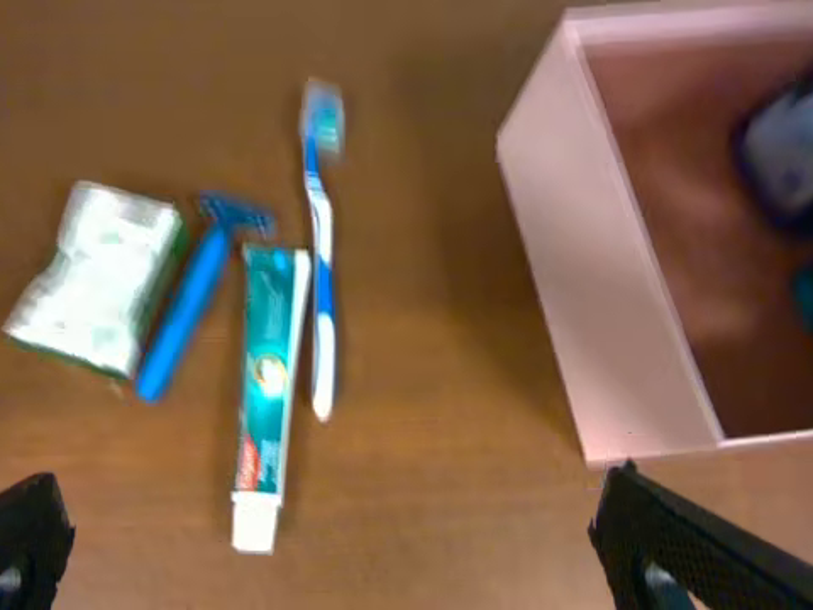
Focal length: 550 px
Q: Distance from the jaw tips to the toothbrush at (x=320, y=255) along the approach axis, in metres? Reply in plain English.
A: The approach-axis offset between the TCP and the toothbrush at (x=320, y=255) is 0.200 m.
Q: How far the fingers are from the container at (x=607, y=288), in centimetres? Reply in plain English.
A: The Euclidean distance from the gripper fingertips to the container at (x=607, y=288) is 18.8 cm.
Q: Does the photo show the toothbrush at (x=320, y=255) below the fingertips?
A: No.
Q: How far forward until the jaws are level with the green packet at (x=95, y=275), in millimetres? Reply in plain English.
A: The forward offset of the green packet at (x=95, y=275) from the gripper's fingertips along the gripper's axis is 162 mm.
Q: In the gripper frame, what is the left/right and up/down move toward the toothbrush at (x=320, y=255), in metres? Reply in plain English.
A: To line the gripper up with the toothbrush at (x=320, y=255) in its own frame, it should move 0.008 m left and 0.031 m down.
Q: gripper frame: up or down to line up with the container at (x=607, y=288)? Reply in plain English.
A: For pointing at the container at (x=607, y=288), the required vertical shift in gripper coordinates is down.
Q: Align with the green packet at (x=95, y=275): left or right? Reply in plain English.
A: Relative to the gripper, the green packet at (x=95, y=275) is on the left.
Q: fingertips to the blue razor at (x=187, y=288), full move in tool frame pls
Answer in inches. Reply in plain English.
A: In the end effector's own frame, reaching the blue razor at (x=187, y=288) takes a move of 2.9 in left, 1.6 in down and 7.0 in forward.
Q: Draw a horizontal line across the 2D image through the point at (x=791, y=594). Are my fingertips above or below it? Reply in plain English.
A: In the 2D image, the fingertips are above the point at (x=791, y=594).
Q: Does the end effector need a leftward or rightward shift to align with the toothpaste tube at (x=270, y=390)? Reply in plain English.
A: In the photo, the toothpaste tube at (x=270, y=390) is found to the left of the gripper.
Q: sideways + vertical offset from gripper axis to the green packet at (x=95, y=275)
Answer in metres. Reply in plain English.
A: To center the green packet at (x=95, y=275) on the tool axis, the gripper moves 0.111 m left and 0.026 m down.
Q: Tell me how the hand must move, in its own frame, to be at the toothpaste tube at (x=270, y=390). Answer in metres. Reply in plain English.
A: In the end effector's own frame, reaching the toothpaste tube at (x=270, y=390) takes a move of 0.031 m left, 0.075 m down and 0.141 m forward.
